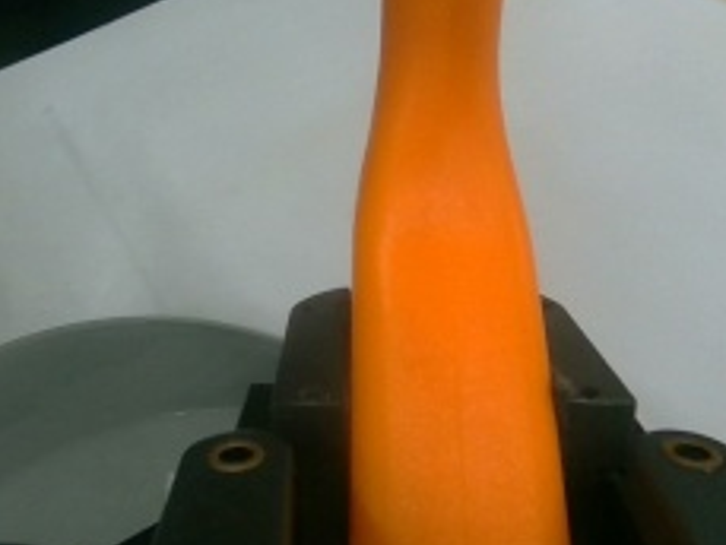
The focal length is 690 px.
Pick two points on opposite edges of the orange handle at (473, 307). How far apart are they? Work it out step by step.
Physical size ≈ 2.3 cm
Edges: (356, 307), (540, 307)
Size in pixels = 540 − 356 = 184 px
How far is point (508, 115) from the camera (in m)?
0.299
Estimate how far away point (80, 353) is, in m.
0.233
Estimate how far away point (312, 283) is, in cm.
26.0
